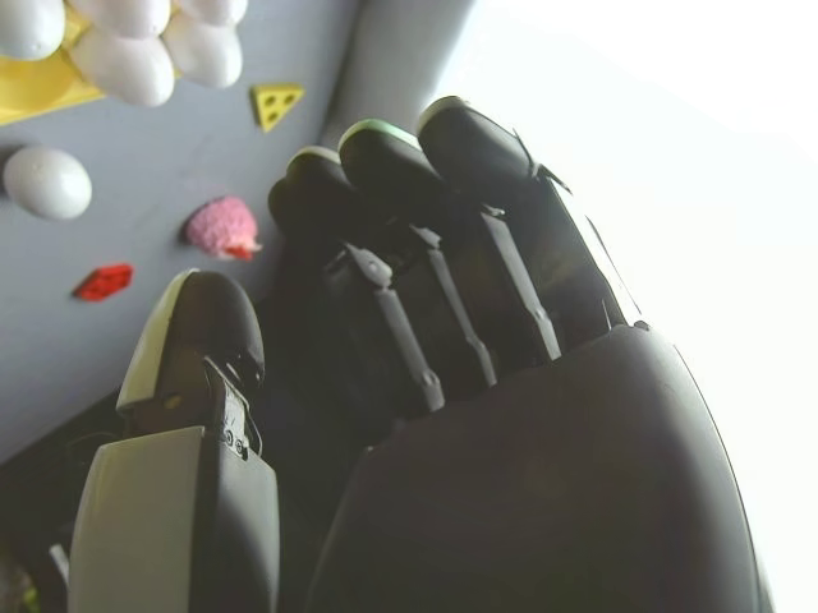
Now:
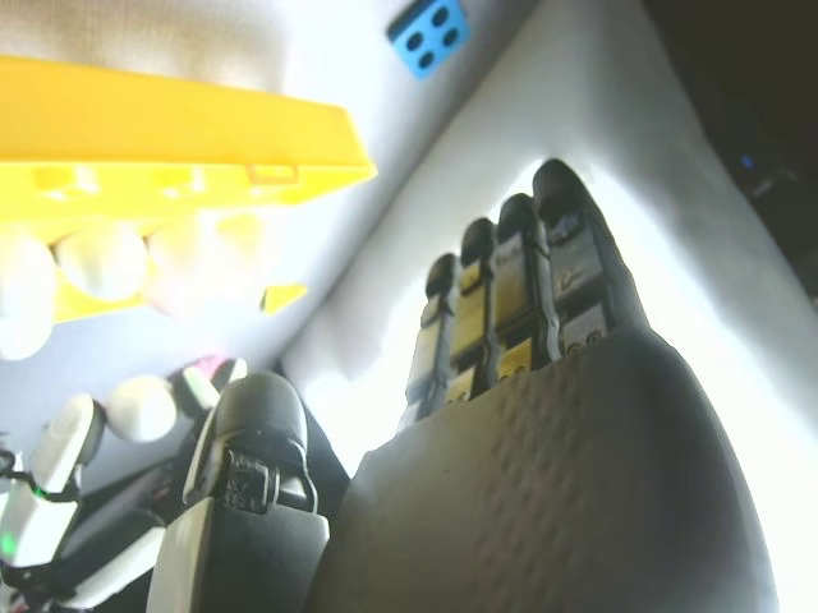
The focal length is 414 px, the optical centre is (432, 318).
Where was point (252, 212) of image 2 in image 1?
out of view
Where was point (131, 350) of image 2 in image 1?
[122, 187]
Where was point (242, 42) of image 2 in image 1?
out of view
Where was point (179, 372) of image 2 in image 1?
[190, 218]
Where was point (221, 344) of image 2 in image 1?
[225, 178]
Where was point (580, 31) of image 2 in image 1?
out of view
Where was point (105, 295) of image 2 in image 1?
[21, 43]
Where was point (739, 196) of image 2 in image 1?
out of view
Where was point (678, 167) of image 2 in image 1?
out of view
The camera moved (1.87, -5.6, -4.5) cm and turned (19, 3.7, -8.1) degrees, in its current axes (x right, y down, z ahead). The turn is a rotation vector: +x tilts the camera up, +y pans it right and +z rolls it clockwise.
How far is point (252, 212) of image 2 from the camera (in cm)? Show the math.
Same point in image 1: out of view, so can't triangulate
Depth by eye: about 25.4 cm
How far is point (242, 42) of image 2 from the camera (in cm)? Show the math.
Same point in image 1: out of view, so can't triangulate
Depth by eye: about 18.7 cm
